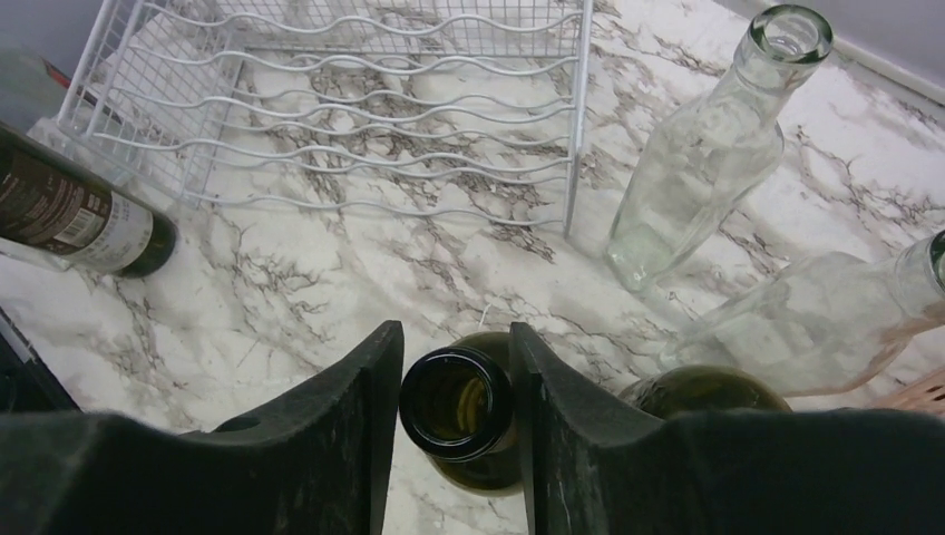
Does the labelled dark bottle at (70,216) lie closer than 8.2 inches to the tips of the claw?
No.

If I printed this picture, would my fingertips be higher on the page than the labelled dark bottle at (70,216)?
No.

